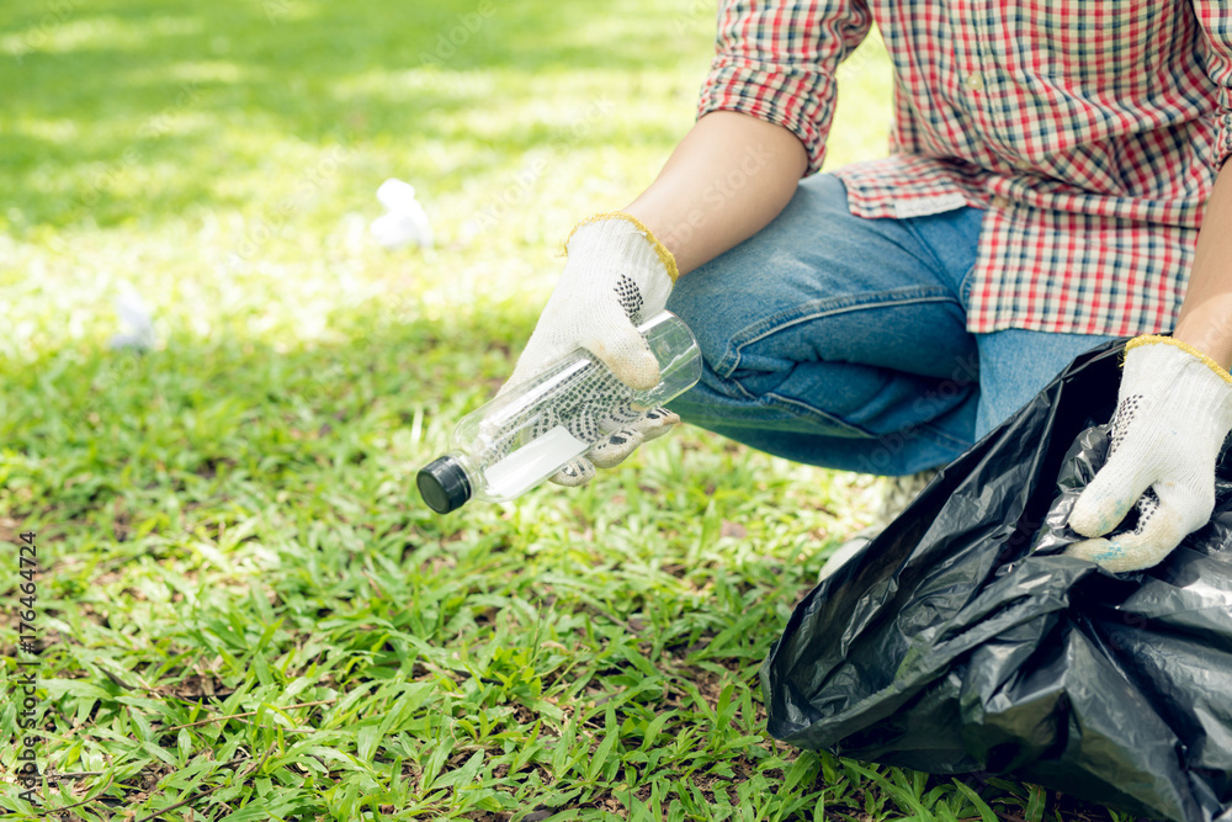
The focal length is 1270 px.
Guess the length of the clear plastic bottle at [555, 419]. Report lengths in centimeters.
19.5 centimetres
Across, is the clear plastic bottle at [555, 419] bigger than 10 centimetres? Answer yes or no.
No
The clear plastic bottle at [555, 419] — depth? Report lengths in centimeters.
79.6 centimetres
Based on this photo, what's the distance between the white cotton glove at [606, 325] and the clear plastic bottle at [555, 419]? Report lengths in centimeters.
7.8 centimetres
